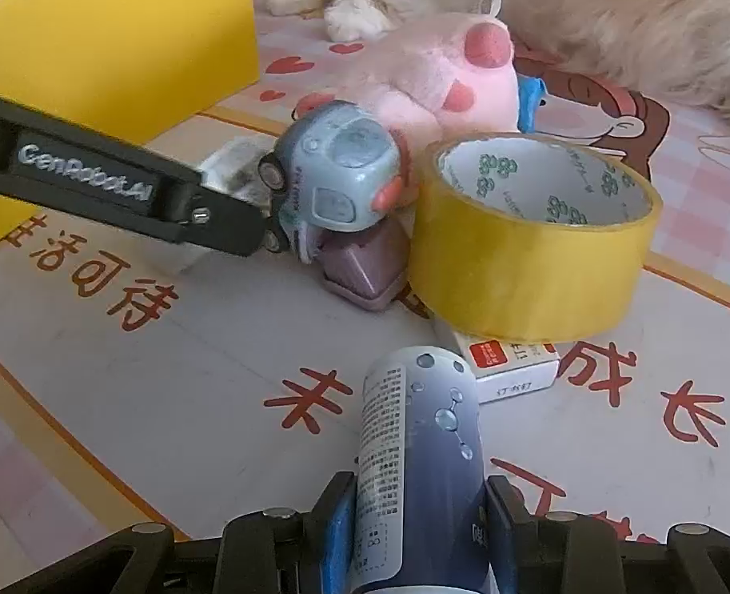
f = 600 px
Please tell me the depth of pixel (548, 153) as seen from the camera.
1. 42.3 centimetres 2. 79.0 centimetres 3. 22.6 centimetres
3

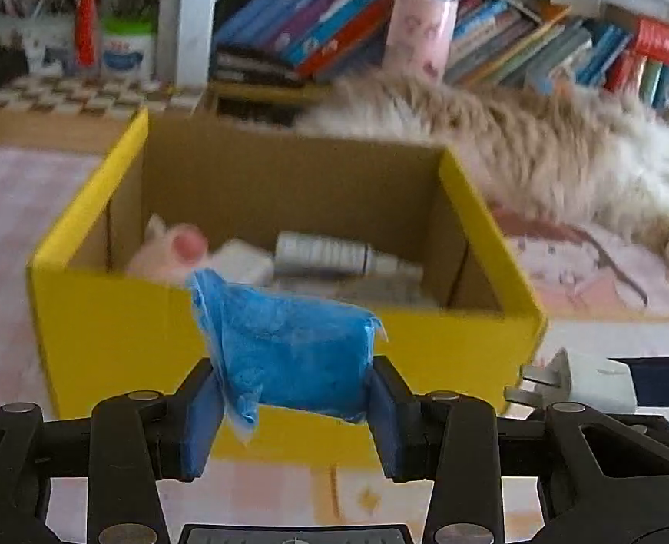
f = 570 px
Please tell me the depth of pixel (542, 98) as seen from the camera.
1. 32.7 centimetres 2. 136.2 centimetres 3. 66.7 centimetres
3

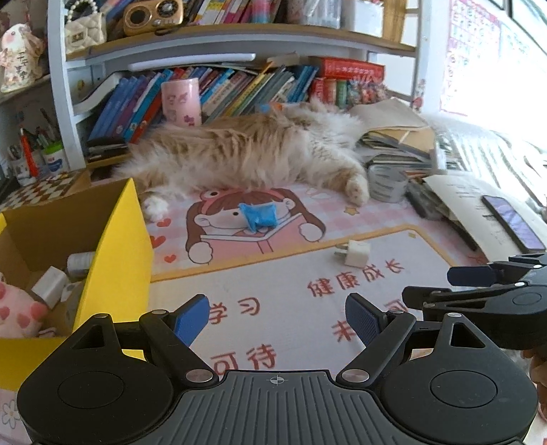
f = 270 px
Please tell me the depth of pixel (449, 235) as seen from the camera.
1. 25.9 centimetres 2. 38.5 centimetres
2

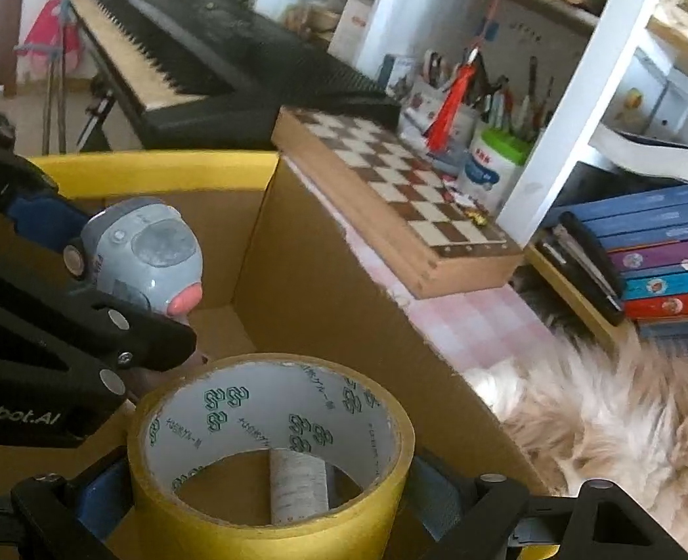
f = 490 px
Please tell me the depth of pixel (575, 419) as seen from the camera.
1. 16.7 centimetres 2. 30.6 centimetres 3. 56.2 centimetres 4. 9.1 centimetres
2

